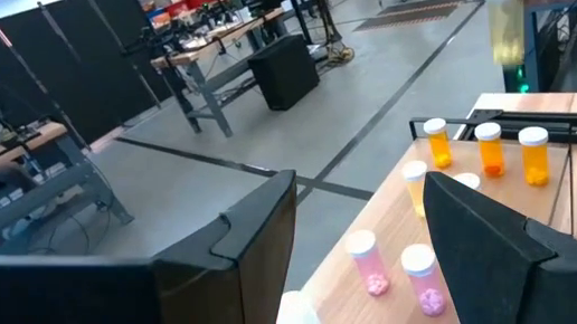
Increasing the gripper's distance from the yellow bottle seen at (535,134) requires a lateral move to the left.
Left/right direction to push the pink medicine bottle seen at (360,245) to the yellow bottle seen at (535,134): right.
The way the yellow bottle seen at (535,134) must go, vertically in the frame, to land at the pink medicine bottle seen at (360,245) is down.
